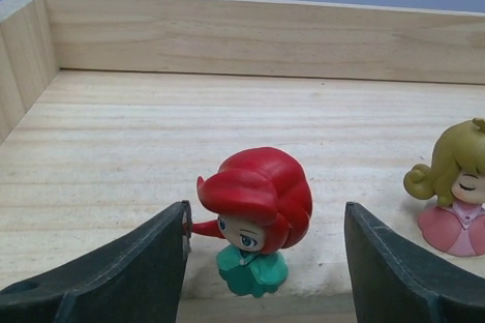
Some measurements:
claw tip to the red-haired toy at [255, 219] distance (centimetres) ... 3.2
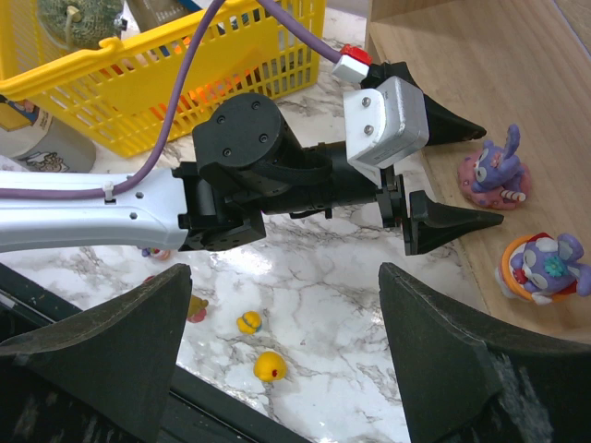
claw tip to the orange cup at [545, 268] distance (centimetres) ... 20.0
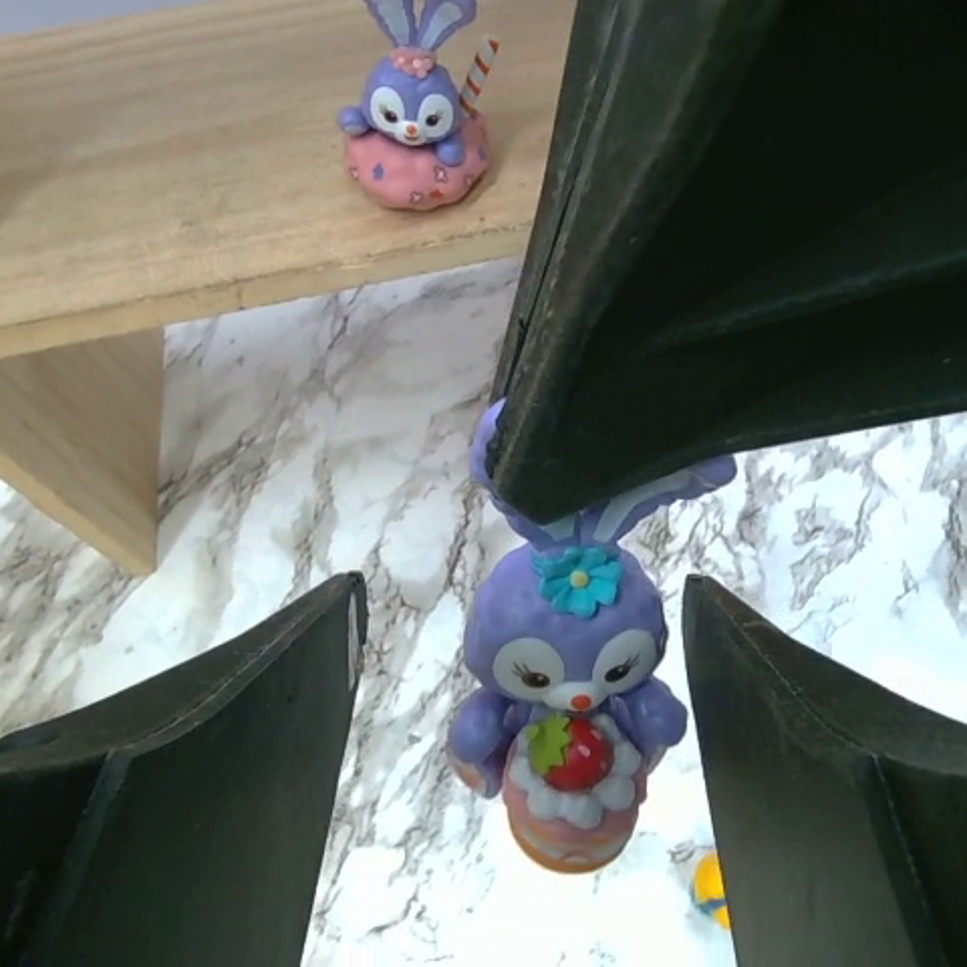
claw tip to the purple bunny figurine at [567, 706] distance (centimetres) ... 2.4
